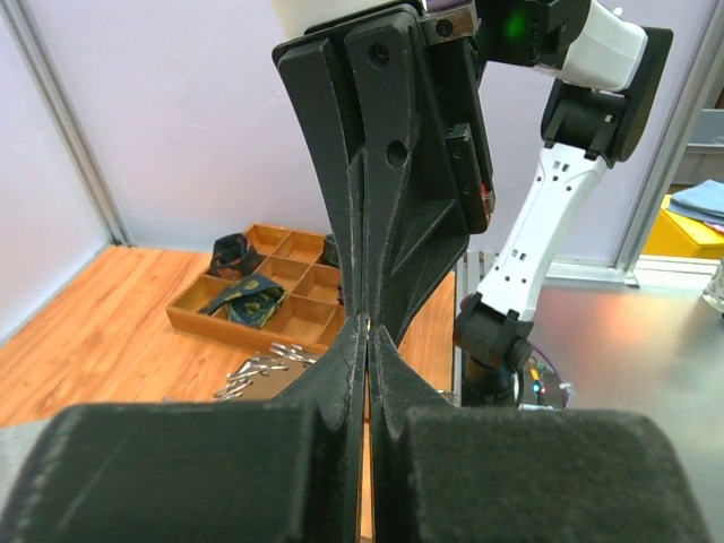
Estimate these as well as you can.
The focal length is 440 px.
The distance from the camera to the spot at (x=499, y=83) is 0.67 meters.
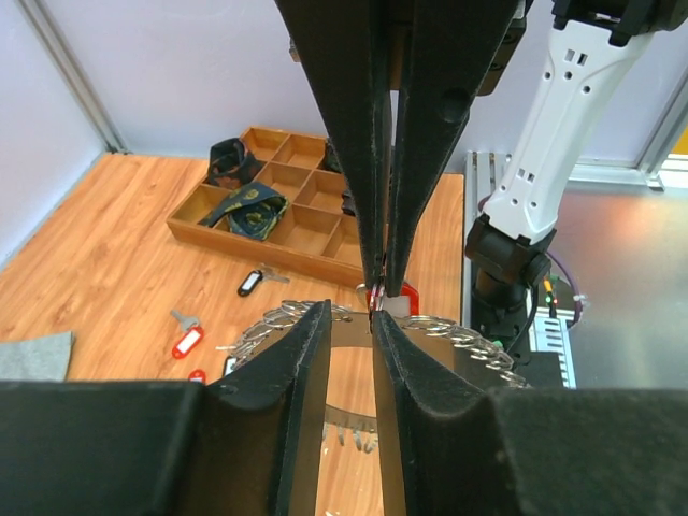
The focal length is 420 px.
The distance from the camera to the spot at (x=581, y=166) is 0.71 meters.
